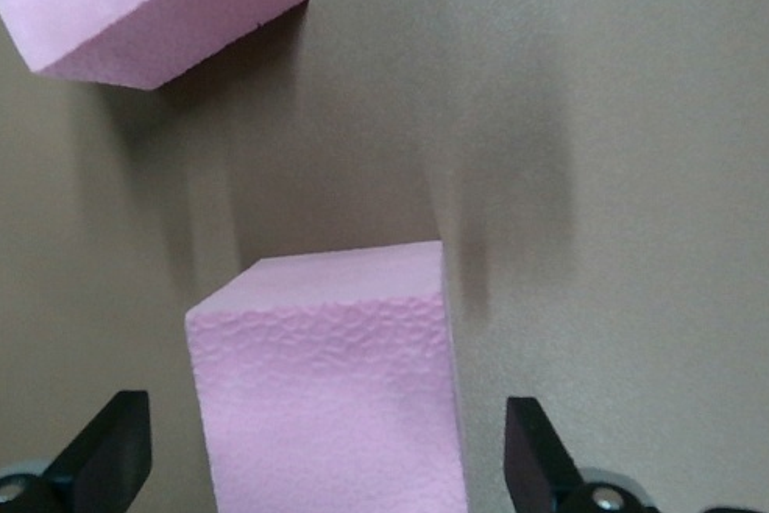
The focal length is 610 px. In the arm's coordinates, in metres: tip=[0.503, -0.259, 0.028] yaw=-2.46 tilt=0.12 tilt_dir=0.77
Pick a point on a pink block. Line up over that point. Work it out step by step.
Pink block: pixel (329, 412)
Going straight down, the gripper lands at: (328, 428)
Error right in the picture ≈ 0.007 m
Error up in the picture ≈ 0.018 m
Picture right, in the arm's axes = (cos(yaw), sin(yaw)) = (cos(-2.46), sin(-2.46)) = (-0.777, -0.630)
Picture up, in the arm's axes = (-sin(yaw), cos(yaw)) = (0.630, -0.777)
Move = error right × picture right + error up × picture up = 0.007 × (-0.777, -0.630) + 0.018 × (0.630, -0.777) = (0.006, -0.018) m
Goal = tip + move = (0.503, -0.259) + (0.006, -0.018) = (0.509, -0.277) m
Length of the move = √(0.006² + (-0.018)²) = 0.019 m
Lined up before the move (within 0.02 m)? 0.019 < 0.02, so yes
